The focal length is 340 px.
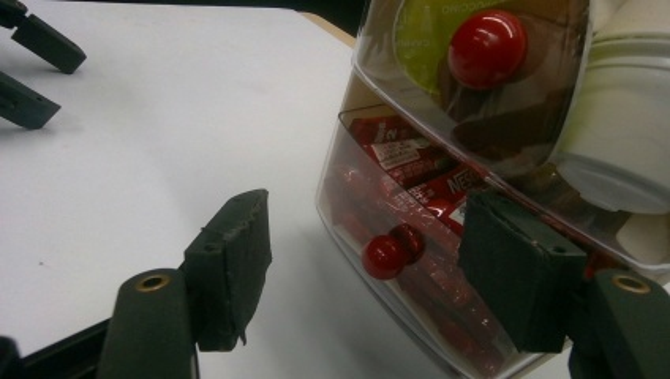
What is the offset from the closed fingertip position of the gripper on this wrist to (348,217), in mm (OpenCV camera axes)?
(-2, 7, 58)

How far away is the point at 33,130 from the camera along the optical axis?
0.716 feet

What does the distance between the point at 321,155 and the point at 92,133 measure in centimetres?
15.8

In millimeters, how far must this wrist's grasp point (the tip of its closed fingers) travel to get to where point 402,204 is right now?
37

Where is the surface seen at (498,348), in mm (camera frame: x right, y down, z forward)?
(62, 60, 129)

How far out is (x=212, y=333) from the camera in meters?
0.071

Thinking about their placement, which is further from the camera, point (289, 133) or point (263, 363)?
point (289, 133)

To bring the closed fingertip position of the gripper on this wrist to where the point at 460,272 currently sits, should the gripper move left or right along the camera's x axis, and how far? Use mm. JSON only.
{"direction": "right", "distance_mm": 39}

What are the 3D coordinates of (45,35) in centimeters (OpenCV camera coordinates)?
(-21.3, -11.4, 25.2)

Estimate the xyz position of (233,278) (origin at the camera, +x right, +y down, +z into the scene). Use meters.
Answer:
(-0.021, 0.018, 0.071)

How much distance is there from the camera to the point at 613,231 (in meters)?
0.095

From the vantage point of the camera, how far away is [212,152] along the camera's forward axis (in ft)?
0.793

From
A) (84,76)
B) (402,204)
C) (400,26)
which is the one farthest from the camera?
(84,76)

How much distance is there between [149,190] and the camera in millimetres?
204

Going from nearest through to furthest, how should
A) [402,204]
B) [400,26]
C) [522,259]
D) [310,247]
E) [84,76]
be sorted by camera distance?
1. [522,259]
2. [400,26]
3. [402,204]
4. [310,247]
5. [84,76]

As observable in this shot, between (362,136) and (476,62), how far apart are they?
8.5 cm

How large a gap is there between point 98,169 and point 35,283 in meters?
0.078

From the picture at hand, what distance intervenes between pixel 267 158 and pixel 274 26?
0.938 feet

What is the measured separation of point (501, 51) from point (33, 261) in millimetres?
204

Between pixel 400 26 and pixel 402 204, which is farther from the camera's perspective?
pixel 402 204

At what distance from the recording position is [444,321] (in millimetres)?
143

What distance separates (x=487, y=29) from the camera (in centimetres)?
7.7

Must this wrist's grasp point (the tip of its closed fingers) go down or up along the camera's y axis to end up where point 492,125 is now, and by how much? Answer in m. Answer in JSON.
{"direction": "up", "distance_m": 0.025}

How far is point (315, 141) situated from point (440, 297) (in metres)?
0.172

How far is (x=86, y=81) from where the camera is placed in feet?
0.889

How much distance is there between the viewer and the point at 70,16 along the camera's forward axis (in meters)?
0.344

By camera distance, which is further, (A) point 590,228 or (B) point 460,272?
(B) point 460,272
